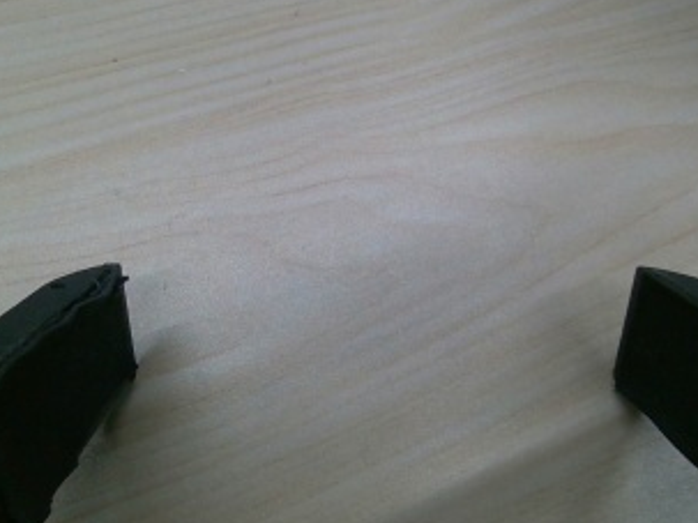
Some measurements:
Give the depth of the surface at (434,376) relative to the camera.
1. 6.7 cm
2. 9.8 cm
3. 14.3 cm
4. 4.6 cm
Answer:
2. 9.8 cm
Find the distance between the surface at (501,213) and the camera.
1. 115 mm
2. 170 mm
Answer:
1. 115 mm
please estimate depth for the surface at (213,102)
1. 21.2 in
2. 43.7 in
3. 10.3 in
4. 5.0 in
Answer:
4. 5.0 in
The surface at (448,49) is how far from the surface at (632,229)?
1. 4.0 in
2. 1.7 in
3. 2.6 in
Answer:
3. 2.6 in
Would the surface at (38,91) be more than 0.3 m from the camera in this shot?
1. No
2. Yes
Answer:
1. No
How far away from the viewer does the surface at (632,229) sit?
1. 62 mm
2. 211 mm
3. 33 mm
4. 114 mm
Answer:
4. 114 mm
